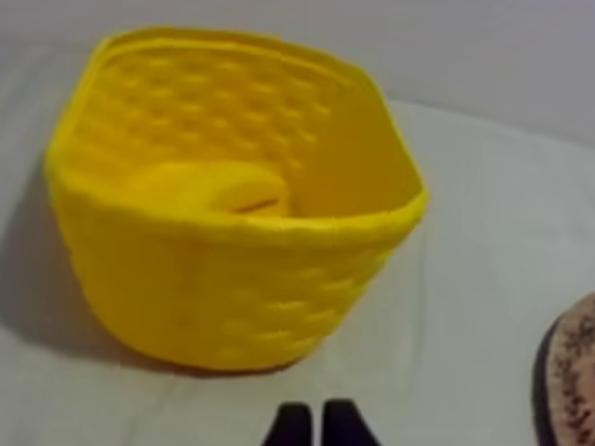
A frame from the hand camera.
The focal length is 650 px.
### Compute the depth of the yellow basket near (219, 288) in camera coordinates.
roughly 30.7cm

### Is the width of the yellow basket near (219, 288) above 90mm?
yes

